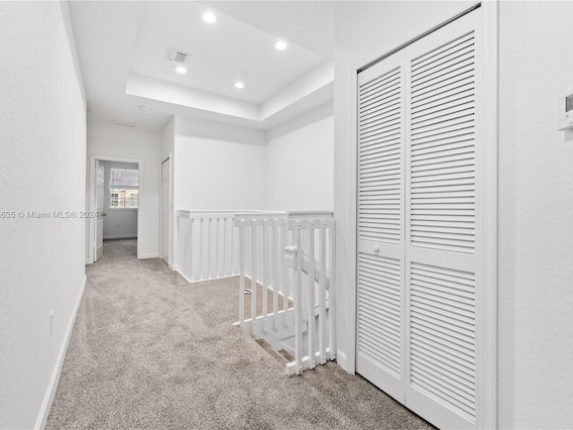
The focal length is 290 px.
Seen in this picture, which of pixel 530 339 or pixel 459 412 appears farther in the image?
pixel 459 412

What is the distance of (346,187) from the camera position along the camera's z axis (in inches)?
72.8

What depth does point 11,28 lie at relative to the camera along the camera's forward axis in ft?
3.31

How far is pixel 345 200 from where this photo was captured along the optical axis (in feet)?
6.13

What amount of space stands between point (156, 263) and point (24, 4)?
14.8 feet

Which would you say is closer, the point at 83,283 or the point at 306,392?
the point at 306,392

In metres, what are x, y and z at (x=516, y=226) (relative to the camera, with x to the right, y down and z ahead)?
(0.88, 0.04, 1.10)

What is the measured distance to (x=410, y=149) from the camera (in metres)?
1.49

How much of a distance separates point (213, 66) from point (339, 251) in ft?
9.73

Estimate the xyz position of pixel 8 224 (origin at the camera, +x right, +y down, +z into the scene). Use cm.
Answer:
(-94, 3, 101)

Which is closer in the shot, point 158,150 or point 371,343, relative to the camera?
point 371,343

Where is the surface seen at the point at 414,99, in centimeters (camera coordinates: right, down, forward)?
(65, -59, 147)

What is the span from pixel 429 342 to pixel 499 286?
1.49ft

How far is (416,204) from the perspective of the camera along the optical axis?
146 cm

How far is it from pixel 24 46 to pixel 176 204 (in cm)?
360

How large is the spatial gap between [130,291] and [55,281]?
1.81 meters

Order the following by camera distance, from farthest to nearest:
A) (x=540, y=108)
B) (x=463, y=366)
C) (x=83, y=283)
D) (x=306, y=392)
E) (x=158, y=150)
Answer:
(x=158, y=150) → (x=83, y=283) → (x=306, y=392) → (x=463, y=366) → (x=540, y=108)

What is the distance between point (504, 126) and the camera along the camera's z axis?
1.12 m

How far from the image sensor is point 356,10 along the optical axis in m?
1.77

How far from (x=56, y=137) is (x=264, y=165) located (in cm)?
380

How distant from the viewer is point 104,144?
5272mm

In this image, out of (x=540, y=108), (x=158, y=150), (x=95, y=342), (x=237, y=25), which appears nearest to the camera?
(x=540, y=108)

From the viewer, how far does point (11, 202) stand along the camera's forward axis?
3.41ft
